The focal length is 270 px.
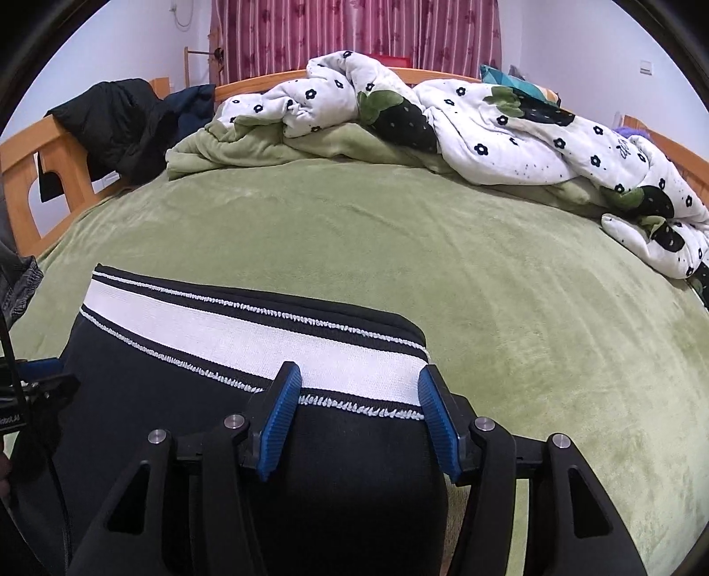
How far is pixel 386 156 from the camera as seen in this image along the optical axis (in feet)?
1.681

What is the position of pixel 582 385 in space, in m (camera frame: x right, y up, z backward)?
(0.178, -0.068, -0.157)

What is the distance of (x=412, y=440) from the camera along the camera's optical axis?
9.0 cm

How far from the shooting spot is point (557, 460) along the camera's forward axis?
0.171 ft

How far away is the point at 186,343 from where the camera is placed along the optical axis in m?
0.124

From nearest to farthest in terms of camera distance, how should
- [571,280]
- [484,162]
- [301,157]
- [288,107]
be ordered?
[571,280], [484,162], [288,107], [301,157]

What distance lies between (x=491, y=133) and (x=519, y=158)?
0.076m

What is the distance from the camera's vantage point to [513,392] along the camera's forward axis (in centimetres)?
16.1

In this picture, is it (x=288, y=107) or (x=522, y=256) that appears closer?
(x=522, y=256)

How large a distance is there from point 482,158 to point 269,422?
509mm

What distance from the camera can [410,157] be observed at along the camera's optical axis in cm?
50.9

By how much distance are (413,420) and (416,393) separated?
1.2cm

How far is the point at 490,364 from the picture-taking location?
0.591ft

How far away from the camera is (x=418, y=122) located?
45.1cm

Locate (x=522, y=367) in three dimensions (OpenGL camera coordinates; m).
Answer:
(0.123, -0.050, -0.176)

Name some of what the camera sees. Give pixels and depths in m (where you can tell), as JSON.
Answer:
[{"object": "white flower-print quilt", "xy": [487, 129], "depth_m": 0.423}, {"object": "crumpled green blanket", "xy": [248, 150], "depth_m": 0.532}, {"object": "black jacket", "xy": [115, 119]}]

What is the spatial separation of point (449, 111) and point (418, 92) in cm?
10.6

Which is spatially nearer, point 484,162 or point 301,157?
point 484,162
